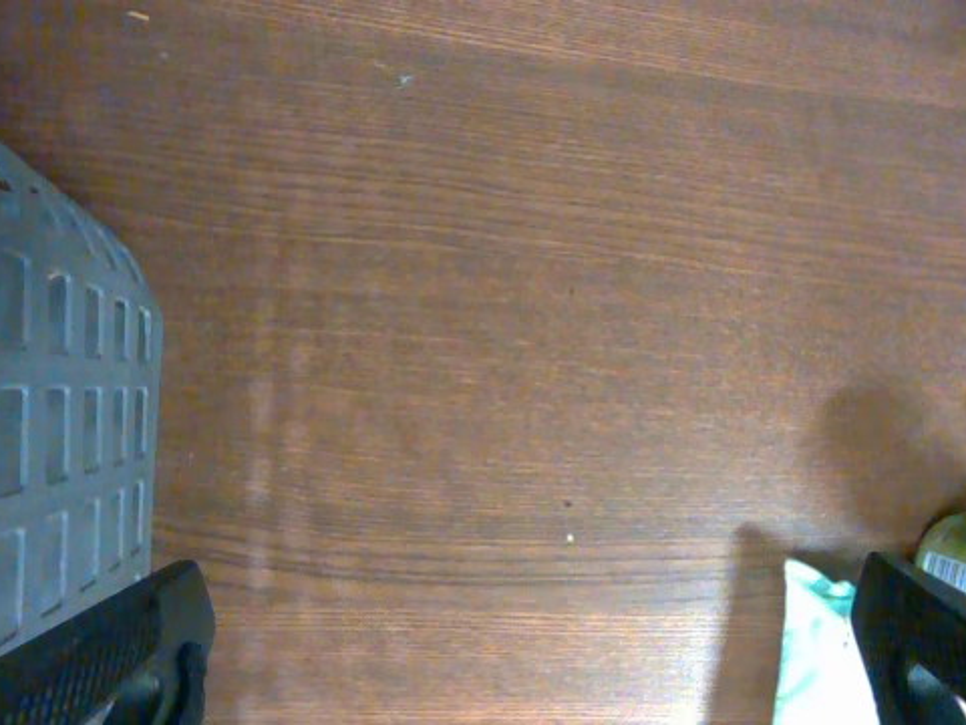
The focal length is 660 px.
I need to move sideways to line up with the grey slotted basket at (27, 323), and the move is 14.1cm to the left.
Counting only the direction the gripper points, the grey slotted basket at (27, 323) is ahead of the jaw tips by 9.6cm.
